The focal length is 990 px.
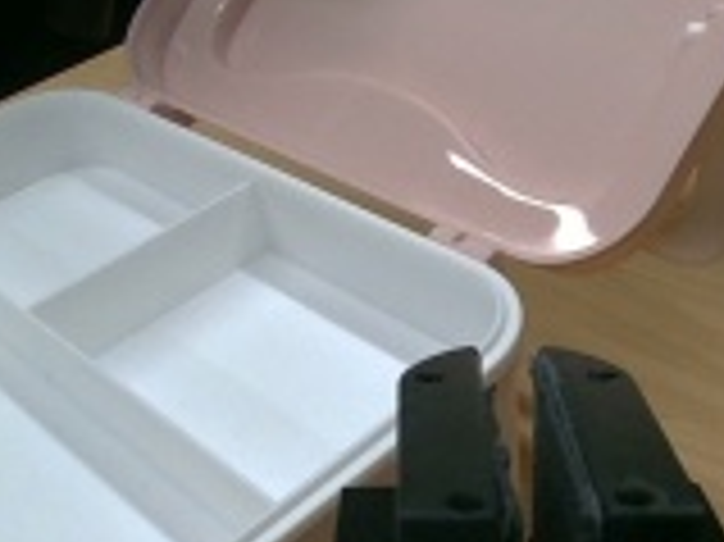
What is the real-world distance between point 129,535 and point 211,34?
0.211 m

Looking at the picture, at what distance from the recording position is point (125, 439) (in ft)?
0.778

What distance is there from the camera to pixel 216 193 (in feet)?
1.012

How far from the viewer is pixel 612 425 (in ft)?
0.280

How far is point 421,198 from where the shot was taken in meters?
0.301

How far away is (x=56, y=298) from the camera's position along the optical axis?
0.257 metres

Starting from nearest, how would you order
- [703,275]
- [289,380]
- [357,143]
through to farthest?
[289,380]
[357,143]
[703,275]

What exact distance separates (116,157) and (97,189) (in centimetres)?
1.3

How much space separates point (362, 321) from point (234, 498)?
0.074 m

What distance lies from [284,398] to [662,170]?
11.5 centimetres

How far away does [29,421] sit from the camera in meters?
0.255

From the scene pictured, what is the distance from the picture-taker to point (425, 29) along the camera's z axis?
0.325m

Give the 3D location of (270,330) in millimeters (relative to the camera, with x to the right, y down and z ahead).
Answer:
(-24, 17, 271)

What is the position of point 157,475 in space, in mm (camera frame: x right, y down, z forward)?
(-47, 48, 229)

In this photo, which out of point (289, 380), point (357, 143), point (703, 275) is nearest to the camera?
point (289, 380)

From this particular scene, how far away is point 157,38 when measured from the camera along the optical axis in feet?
1.250

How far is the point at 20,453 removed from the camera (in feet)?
0.805

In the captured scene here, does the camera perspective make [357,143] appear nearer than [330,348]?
No

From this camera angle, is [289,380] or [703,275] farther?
[703,275]

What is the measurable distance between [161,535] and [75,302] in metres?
0.073

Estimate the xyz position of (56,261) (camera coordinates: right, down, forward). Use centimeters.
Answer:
(-9.3, -0.2, 31.1)

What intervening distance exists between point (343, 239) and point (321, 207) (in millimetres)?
11
